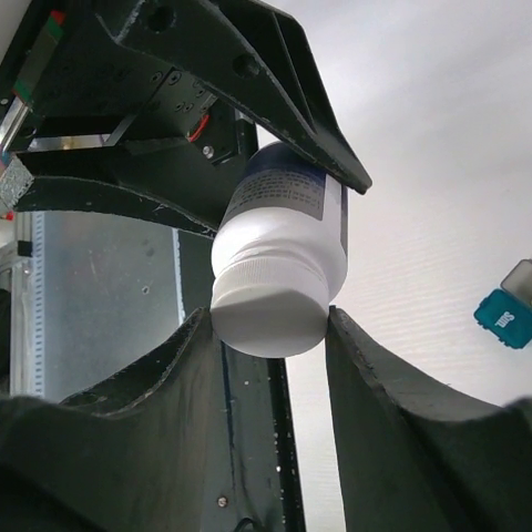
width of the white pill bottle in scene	1.9in
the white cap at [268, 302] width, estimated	1.5in
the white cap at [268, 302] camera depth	5.2in
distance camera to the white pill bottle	5.5in
